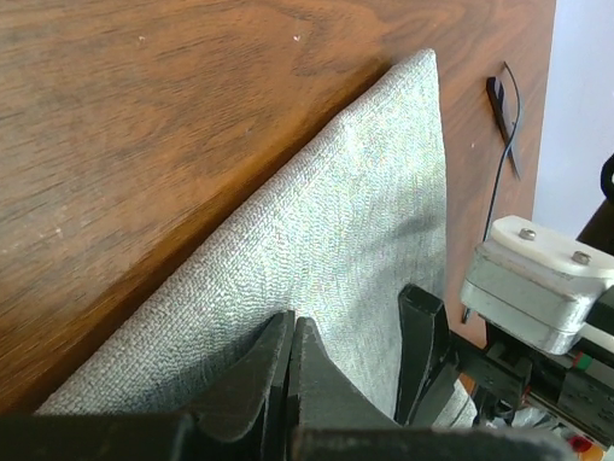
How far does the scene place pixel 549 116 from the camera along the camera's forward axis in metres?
0.670

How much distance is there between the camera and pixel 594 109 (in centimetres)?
63.8

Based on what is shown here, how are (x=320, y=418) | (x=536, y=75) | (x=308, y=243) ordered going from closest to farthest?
1. (x=320, y=418)
2. (x=308, y=243)
3. (x=536, y=75)

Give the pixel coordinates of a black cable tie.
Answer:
(502, 110)

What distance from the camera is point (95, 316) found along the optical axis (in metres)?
0.096

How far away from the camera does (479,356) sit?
0.824 ft

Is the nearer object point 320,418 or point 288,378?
point 320,418

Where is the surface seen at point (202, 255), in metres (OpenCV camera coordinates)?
(-0.025, 0.006, 0.114)

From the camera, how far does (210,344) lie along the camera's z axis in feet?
0.387

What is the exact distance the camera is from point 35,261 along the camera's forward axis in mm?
85

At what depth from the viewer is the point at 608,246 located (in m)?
0.228

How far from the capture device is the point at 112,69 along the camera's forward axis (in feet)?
0.303

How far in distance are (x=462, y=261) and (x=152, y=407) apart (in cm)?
29.5

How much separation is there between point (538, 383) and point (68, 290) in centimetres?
24.2

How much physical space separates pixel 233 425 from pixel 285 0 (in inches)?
4.47

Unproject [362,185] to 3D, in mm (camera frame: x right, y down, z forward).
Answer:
(21, -17, 174)

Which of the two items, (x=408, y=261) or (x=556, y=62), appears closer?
(x=408, y=261)

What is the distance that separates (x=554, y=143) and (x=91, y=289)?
731mm
